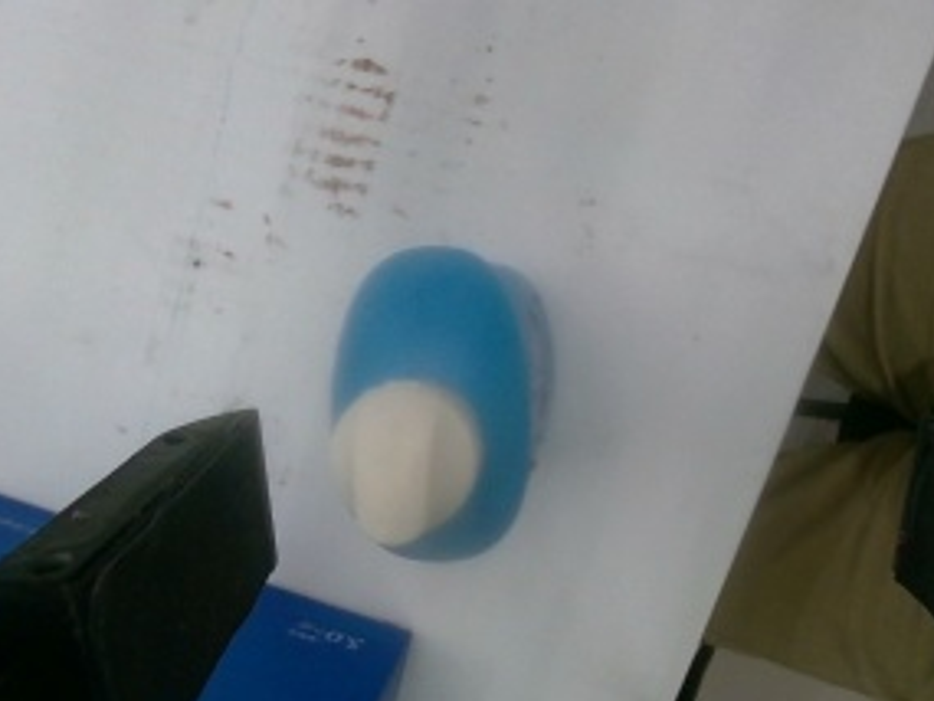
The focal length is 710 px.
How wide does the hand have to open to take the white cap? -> 3.1 centimeters.
